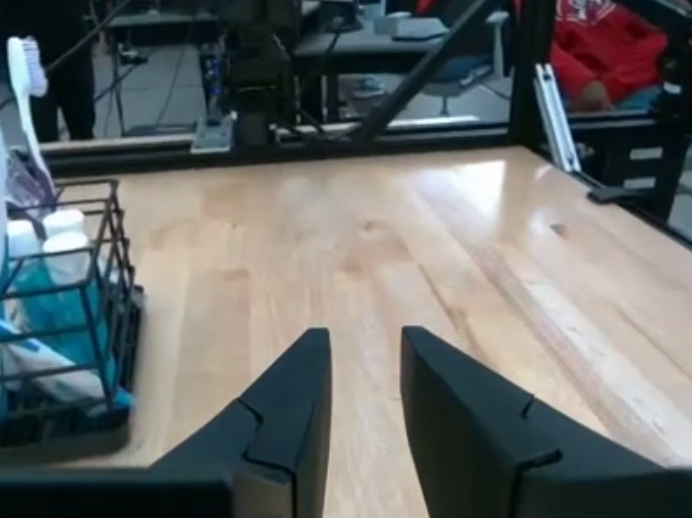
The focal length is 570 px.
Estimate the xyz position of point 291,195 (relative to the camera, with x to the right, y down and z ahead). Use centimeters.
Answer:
(-6.2, -7.2, 63.2)

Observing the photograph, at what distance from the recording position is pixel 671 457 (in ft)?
0.989

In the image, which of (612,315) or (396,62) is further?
(396,62)

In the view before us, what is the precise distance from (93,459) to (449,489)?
0.272 metres

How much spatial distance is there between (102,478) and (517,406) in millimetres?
54

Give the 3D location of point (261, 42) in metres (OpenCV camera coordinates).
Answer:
(-0.101, -0.258, 0.664)

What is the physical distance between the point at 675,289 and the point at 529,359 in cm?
15.7

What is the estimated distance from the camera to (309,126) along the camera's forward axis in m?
0.772

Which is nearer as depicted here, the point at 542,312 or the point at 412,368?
the point at 412,368

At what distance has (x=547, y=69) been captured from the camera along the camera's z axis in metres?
0.735

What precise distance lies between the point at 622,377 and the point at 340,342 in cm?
17.6

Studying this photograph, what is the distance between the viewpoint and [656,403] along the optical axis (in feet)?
1.105

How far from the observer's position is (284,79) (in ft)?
2.334

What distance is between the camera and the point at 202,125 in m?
0.799

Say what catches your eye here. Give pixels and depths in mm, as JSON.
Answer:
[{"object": "toothbrushing station", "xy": [44, 370], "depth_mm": 269}]

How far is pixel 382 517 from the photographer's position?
268 mm

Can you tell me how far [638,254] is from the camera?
499 millimetres

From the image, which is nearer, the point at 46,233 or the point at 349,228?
the point at 46,233
